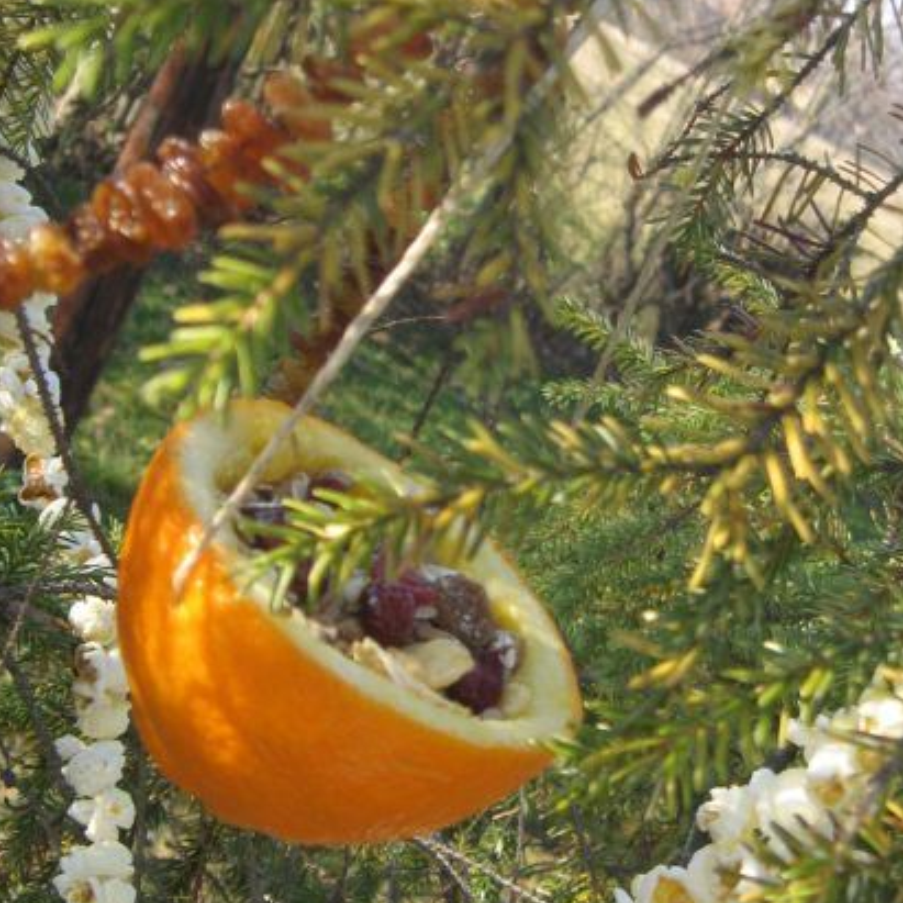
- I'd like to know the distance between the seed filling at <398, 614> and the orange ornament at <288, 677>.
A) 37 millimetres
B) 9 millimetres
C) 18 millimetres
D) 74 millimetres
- A)
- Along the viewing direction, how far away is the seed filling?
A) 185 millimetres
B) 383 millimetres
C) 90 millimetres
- B)
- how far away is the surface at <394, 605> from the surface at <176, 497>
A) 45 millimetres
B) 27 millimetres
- A)
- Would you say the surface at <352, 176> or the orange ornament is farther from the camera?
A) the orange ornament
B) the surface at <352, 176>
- A)
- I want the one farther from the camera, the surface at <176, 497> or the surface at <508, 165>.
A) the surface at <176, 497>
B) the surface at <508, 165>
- A)
